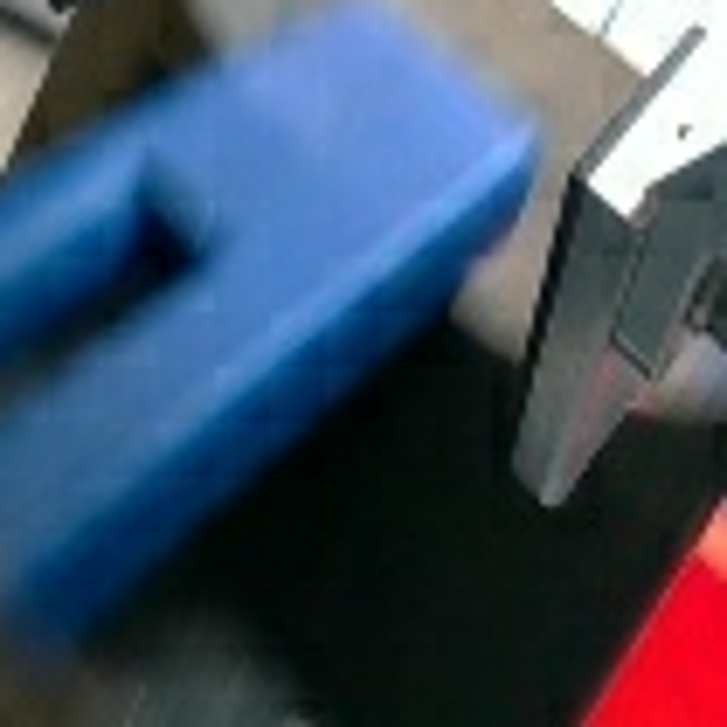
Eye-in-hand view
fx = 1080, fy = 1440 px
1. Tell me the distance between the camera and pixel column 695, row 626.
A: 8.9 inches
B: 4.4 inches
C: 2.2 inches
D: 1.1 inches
A: 8.9 inches
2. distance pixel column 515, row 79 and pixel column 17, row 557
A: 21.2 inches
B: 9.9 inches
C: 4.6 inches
A: 21.2 inches
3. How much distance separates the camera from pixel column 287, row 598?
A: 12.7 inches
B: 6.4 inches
B: 6.4 inches
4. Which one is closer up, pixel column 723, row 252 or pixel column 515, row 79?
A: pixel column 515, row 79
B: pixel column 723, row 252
B: pixel column 723, row 252
